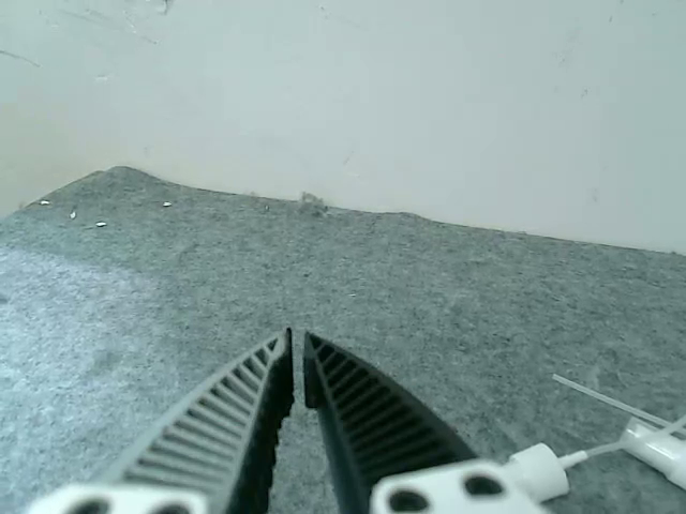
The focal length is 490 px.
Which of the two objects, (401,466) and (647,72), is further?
(647,72)

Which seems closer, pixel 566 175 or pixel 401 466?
pixel 401 466

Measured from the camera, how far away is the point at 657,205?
0.47 metres

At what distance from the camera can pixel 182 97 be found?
0.52 meters

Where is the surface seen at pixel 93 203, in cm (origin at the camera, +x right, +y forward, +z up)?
(-25.2, 51.6, 5.3)

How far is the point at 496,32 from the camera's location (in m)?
0.41

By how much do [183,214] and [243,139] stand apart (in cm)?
10.5

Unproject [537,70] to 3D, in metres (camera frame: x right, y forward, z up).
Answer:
(0.175, 0.418, 0.157)

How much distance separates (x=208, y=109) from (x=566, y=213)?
38.7 cm

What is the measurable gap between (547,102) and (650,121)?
8.7cm

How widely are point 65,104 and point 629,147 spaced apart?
59.3 centimetres

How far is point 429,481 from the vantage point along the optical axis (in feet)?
0.24

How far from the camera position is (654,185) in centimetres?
45.4

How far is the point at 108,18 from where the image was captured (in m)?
0.48

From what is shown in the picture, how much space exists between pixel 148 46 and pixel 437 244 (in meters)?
0.35

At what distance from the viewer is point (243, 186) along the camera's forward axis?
0.57m

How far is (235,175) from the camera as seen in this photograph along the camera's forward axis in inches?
22.40

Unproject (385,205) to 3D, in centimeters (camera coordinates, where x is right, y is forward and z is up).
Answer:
(5.9, 54.3, 5.5)

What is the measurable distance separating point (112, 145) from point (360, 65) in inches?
12.72

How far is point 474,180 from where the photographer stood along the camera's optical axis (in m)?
0.50
